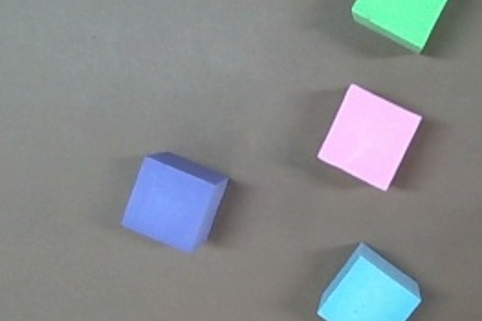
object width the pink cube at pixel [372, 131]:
59mm
